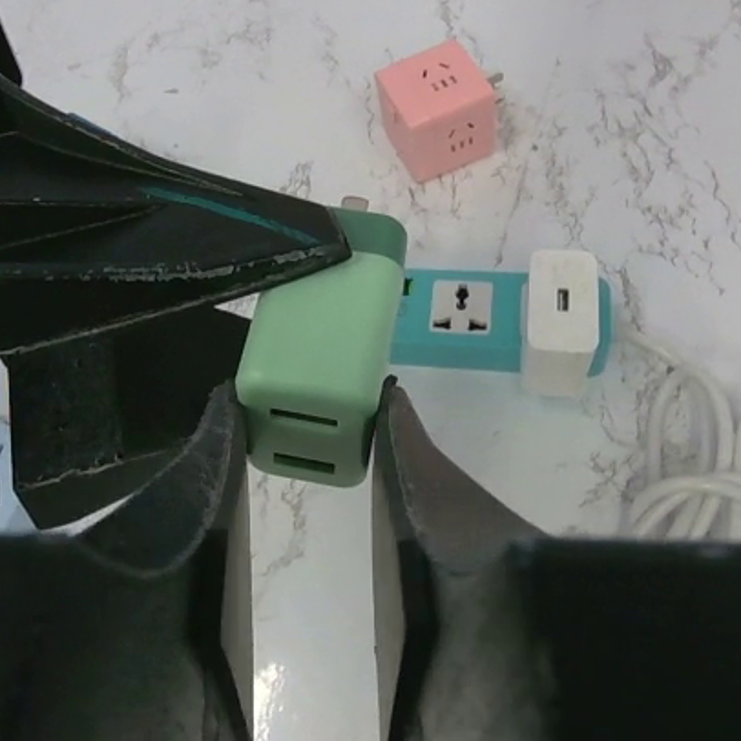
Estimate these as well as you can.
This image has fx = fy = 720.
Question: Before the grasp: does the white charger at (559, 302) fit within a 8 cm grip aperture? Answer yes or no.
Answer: yes

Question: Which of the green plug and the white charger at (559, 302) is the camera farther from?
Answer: The white charger lies farther out.

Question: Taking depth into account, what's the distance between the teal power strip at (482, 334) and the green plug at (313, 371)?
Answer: Straight line: 28.3 cm.

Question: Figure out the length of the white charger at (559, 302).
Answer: I make the white charger at (559, 302) about 7.6 cm.

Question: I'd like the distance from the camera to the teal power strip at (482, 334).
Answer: 39.4 cm, roughly.

